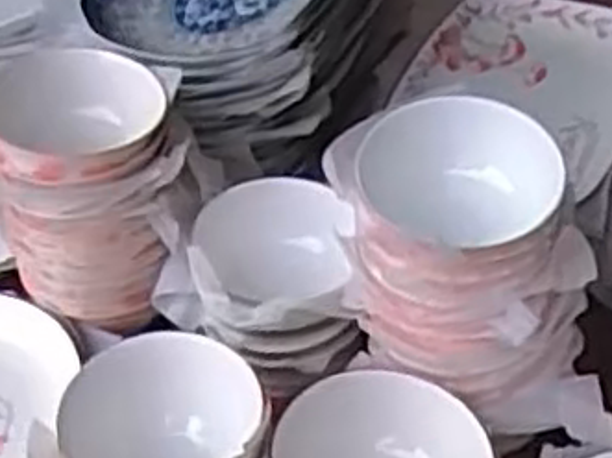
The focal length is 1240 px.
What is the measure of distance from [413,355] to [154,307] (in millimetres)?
212

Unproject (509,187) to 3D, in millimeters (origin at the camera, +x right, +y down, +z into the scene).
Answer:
(129, -27, 796)

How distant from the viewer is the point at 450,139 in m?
0.801

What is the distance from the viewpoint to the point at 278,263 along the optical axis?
0.926 m

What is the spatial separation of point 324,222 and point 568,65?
336 millimetres

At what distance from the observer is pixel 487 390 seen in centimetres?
80.3

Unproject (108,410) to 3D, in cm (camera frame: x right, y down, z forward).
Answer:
(-12.7, 11.6, 79.9)

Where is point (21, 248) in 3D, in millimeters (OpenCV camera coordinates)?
(-213, 14, 919)

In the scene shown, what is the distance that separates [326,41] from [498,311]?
13.67 inches

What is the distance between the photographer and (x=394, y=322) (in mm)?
791

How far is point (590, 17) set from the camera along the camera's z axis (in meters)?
1.145

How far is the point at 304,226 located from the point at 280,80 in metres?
0.122

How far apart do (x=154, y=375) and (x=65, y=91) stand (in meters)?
0.259

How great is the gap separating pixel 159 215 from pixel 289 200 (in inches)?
4.06

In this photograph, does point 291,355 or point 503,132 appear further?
point 291,355

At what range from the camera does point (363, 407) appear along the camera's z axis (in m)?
0.789

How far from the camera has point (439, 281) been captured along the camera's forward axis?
0.752 metres

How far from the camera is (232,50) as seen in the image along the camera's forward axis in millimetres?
973

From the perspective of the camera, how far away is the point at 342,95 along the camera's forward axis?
1.060m

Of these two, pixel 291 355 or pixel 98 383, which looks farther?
pixel 291 355
